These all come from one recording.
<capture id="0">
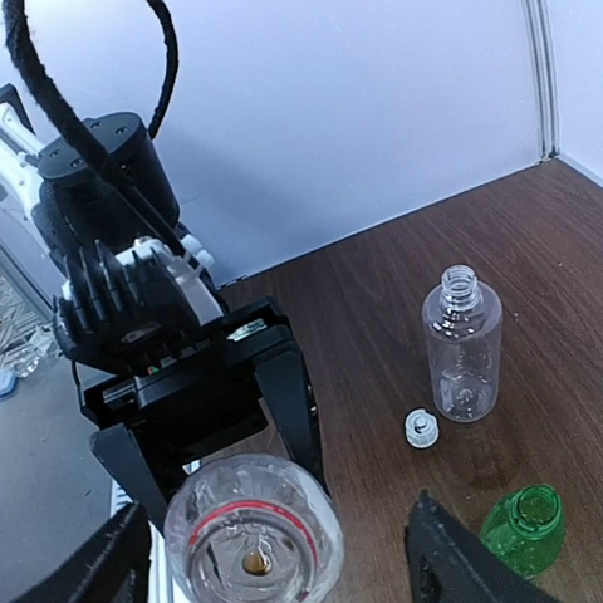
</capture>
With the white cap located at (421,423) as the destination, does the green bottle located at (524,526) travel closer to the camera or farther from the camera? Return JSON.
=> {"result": "farther"}
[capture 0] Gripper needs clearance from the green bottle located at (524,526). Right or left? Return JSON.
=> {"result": "left"}
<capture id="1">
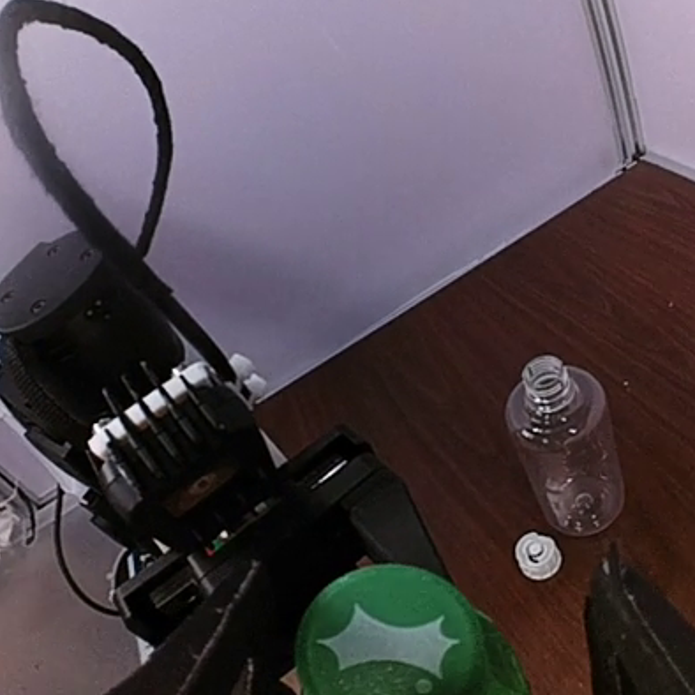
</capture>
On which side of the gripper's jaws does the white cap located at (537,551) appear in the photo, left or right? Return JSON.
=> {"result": "right"}
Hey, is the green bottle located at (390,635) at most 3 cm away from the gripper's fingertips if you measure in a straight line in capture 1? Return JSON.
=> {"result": true}
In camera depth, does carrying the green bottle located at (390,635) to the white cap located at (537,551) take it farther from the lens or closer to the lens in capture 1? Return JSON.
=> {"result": "farther"}
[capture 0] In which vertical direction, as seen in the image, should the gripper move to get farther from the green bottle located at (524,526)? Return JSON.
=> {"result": "up"}
